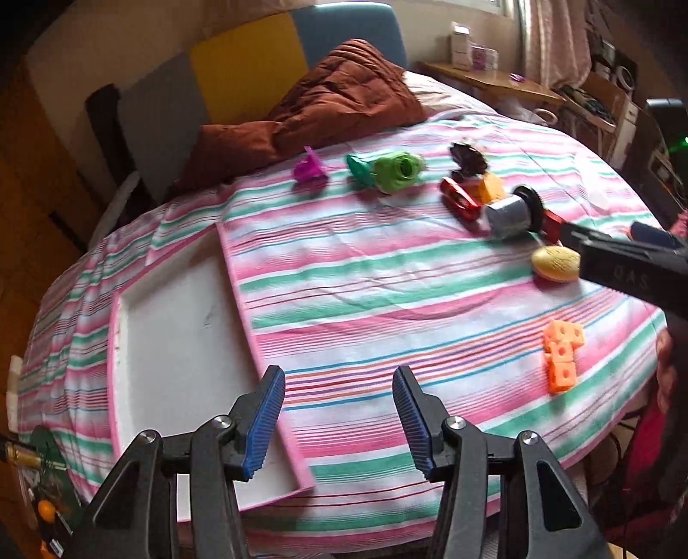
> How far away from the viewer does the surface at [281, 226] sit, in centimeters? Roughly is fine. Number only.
31
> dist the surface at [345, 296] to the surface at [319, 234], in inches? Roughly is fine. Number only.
4
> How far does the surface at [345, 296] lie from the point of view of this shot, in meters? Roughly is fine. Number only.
0.24
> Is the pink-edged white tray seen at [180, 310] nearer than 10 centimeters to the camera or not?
No.
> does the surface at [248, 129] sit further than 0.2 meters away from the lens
Yes.
